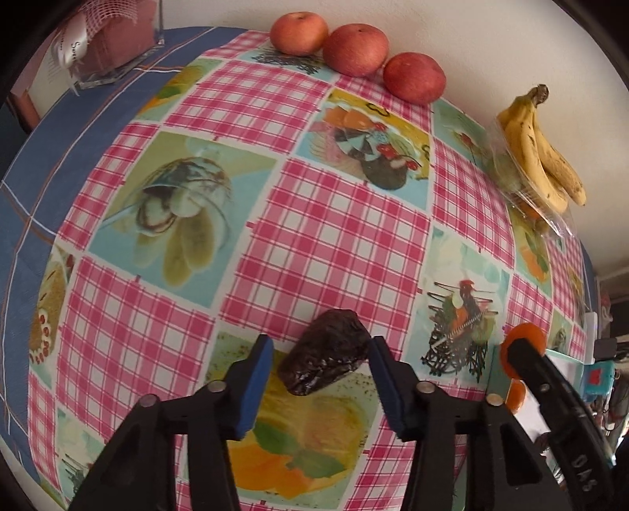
Question: How far are the wrinkled dark fruit at (324, 363) and point (252, 338) from each other, in m? Digits only.
Answer: 0.047

Question: Let me know whether the wrinkled dark fruit at (324, 363) is farther from the camera than 0.07m.
Answer: Yes

Question: Are the camera and point (381, 241) separated by more than 0.1m?
Answer: Yes

Question: How far apart, point to point, are point (332, 272) and point (381, 241), in m? Digits only.
Answer: 0.044

Question: what depth is point (252, 338) at
(Unit: m) Digits only.
Answer: 0.135

Question: Find the distance between point (395, 124) and the camera. (Unit: m) Digits only.
Answer: 0.201

Question: Point (332, 272) — depth, in m? Digits only.
Answer: 0.155

